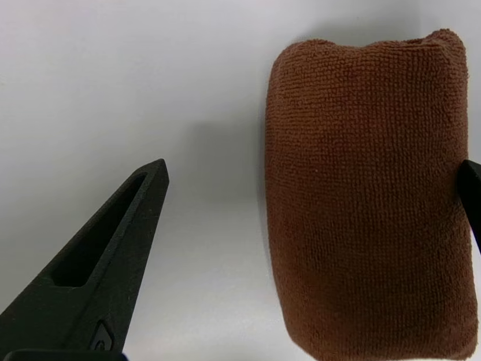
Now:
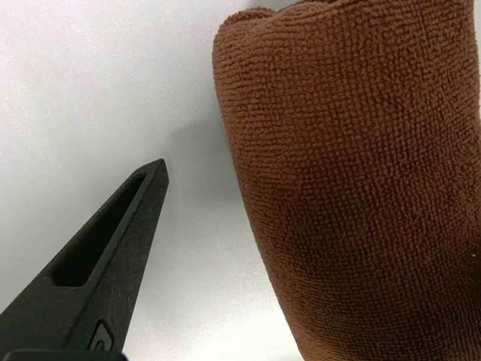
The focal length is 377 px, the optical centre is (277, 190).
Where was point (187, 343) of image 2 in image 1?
[138, 327]
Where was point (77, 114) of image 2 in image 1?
[79, 92]
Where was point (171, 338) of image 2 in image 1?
hidden
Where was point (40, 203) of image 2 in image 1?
[23, 168]
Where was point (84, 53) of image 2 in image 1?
[98, 42]
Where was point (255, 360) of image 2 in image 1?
[200, 351]
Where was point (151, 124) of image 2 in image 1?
[145, 112]
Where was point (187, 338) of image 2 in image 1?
[138, 322]
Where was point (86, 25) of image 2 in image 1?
[105, 20]
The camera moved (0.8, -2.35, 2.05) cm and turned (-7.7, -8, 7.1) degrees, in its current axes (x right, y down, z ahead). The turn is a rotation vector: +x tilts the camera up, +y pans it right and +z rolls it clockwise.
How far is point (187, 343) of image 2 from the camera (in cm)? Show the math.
Match in image 1: (138, 327)
Lens distortion: small
Without the rotation = (138, 327) rotated by (7.7, 8, -7.1) degrees = (213, 280)
Disparity in y = 280 - 343 = -63 px
Pixels from centre = 280 - 190 = 90 px
Depth = (focal length * move down - pixels from centre * move ahead) / disparity = (377 * (-2.35) - 90 * 2.05) / (-63) = (-885.95 - 184.5) / (-63) = -1070.45 / (-63) = 17.0 cm
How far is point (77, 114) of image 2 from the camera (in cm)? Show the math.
Match in image 1: (79, 92)
Lens distortion: small
Without the rotation = (79, 92) rotated by (7.7, 8, -7.1) degrees = (123, 66)
Disparity in y = 66 - 114 = -48 px
Pixels from centre = 66 - 190 = -124 px
Depth = (focal length * move down - pixels from centre * move ahead) / disparity = (377 * (-2.35) - (-124) * 2.05) / (-48) = (-885.95 - (-254.2)) / (-48) = -631.75 / (-48) = 13.2 cm
